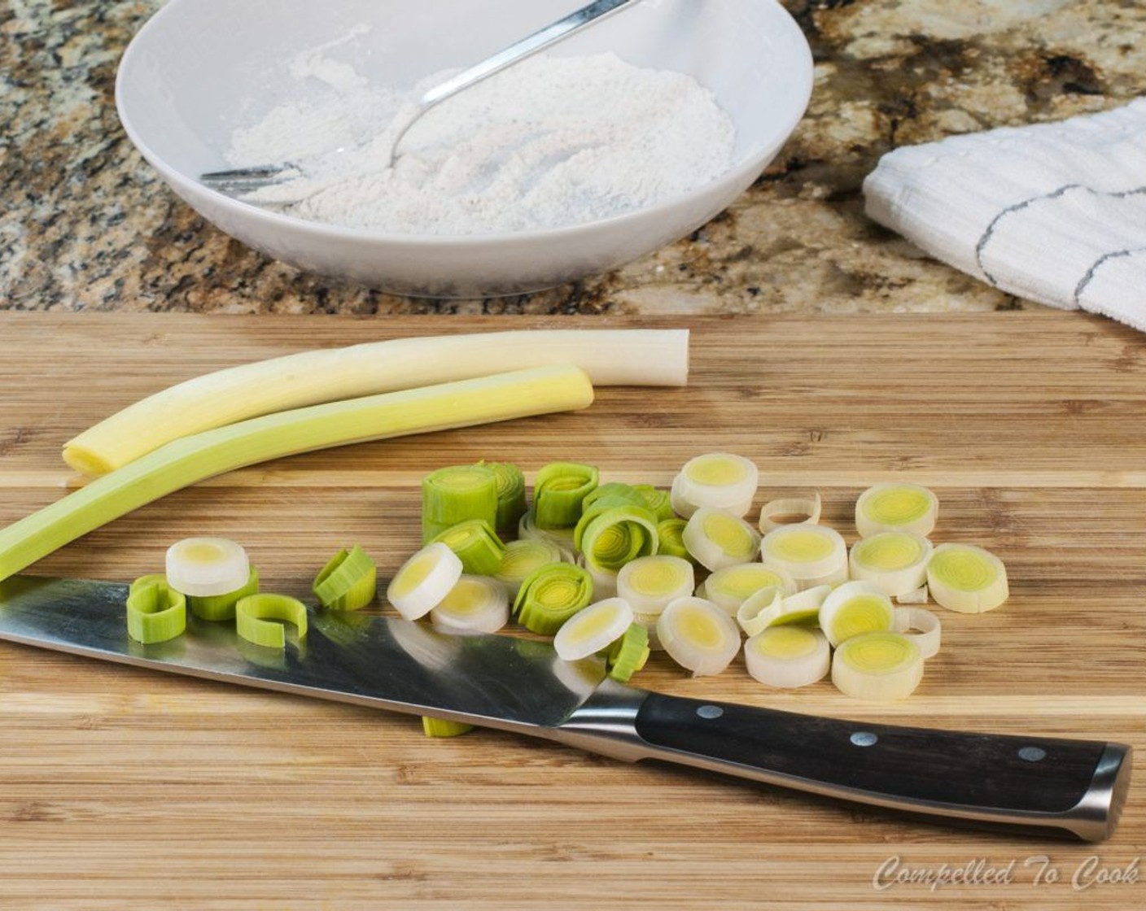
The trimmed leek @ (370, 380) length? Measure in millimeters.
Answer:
190 mm
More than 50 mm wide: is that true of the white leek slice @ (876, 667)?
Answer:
no
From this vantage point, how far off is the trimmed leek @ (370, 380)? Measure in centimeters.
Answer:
68.3 cm
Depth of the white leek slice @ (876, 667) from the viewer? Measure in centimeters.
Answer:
57.4 cm
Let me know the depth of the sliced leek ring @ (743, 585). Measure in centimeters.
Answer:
60.0 cm
